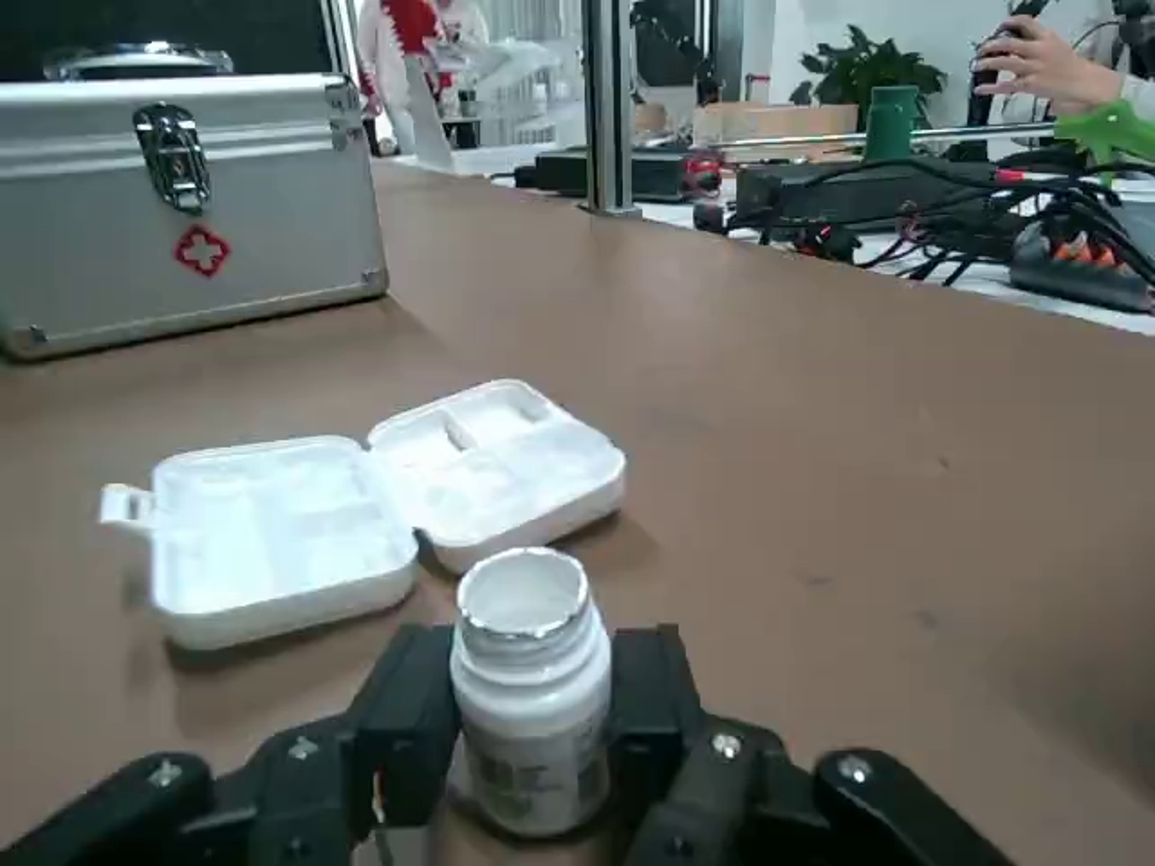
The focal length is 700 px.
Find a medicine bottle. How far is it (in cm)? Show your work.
Pixel: (527, 706)
Edges: (453, 692), (610, 692)
Span in the image = 610 - 453 = 157 px
True span: about 2.8 cm
Distance = focal length * true span / span in the image = 700 * 2.8 / 157 = 12.5 cm
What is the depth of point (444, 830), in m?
0.154
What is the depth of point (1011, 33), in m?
1.045
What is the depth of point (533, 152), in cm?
168.6
